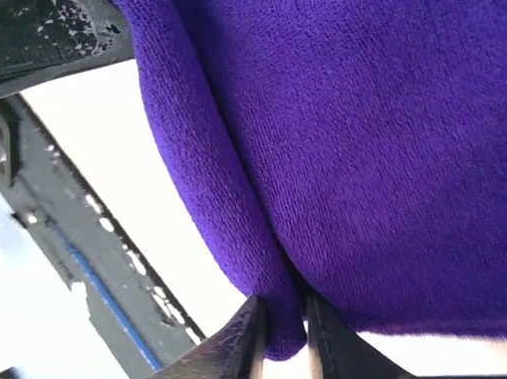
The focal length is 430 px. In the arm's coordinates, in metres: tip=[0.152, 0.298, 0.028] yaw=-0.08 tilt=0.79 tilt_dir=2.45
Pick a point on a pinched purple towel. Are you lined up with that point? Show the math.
Pinched purple towel: at (441, 158)
Spot straight below the gripper: (288, 300)
Gap right in the image ≈ 0.045 m
Gap up in the image ≈ 0.057 m
Image right, in the arm's axes = (cos(yaw), sin(yaw)) = (cos(-0.08), sin(-0.08)) = (0.997, -0.080)
Image up, in the arm's axes = (-sin(yaw), cos(yaw)) = (0.080, 0.997)
Move = gap right × image right + gap up × image up = 0.045 × (0.997, -0.080) + 0.057 × (0.080, 0.997) = (0.049, 0.053) m
New position = tip + move = (0.152, 0.298) + (0.049, 0.053) = (0.201, 0.351) m
Length of the move = √(0.049² + 0.053²) = 0.072 m
Lined up (within 0.02 m)? 0.072 ≥ 0.02, so no
